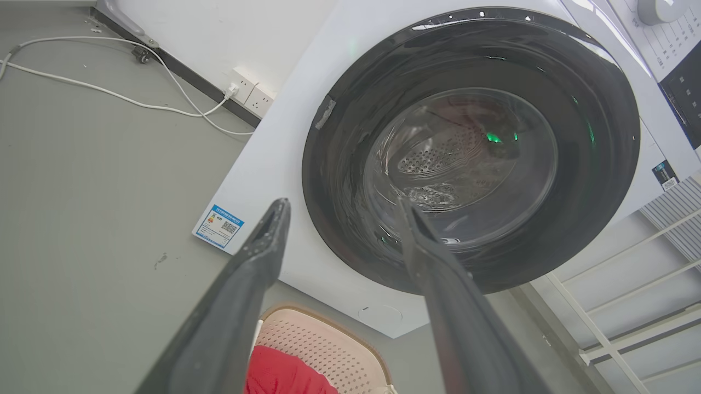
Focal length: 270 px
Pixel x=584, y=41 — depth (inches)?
~11.7in

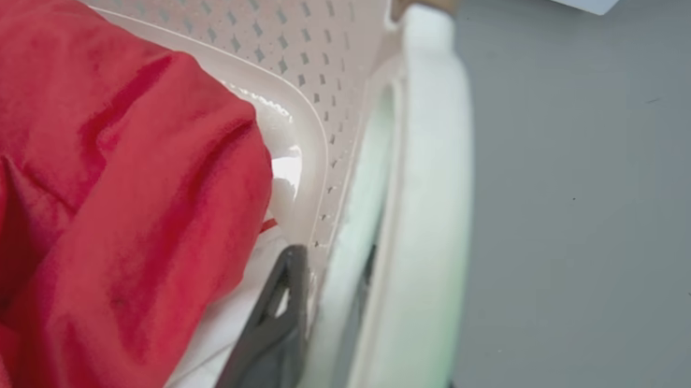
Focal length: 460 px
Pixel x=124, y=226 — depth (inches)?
~6.7in

